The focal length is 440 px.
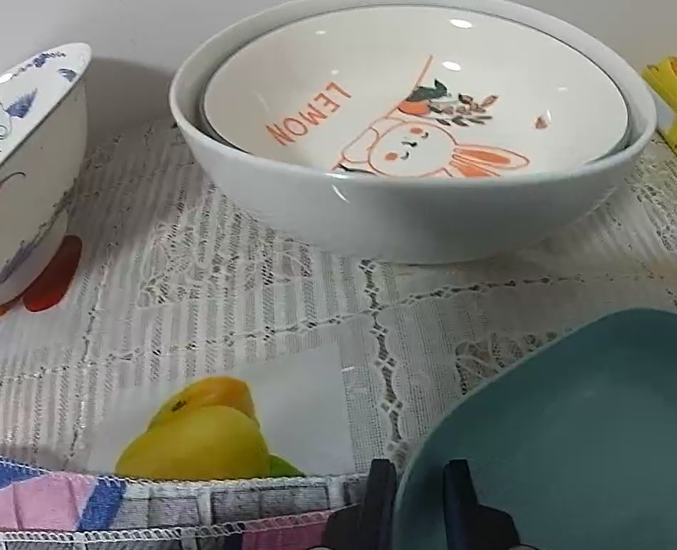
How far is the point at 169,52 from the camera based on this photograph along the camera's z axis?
9.71 inches

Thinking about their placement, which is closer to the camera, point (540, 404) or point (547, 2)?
point (540, 404)

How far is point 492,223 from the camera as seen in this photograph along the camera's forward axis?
12.2cm

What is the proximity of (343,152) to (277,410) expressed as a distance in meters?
0.12

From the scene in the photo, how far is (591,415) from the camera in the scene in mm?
121

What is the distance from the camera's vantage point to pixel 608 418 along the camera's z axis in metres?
0.12

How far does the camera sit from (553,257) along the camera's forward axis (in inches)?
6.76

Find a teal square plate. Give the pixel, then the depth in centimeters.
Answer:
(609,473), 11.2 centimeters

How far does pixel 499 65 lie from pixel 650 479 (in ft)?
0.71

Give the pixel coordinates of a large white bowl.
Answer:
[416,177]

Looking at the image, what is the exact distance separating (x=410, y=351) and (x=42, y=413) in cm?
15.4

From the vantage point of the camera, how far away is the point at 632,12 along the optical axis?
0.23 metres

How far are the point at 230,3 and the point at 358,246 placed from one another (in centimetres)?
19.9

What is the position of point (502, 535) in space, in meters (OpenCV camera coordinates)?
(0.032, 0.051, 0.072)

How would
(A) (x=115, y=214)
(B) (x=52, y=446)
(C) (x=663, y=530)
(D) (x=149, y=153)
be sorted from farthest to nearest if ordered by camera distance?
1. (D) (x=149, y=153)
2. (A) (x=115, y=214)
3. (B) (x=52, y=446)
4. (C) (x=663, y=530)

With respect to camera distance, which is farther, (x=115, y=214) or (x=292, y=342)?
(x=115, y=214)

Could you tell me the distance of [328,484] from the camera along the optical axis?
4.79 inches

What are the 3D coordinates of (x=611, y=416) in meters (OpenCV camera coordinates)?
(0.089, 0.044, 0.120)

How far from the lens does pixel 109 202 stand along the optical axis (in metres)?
0.23
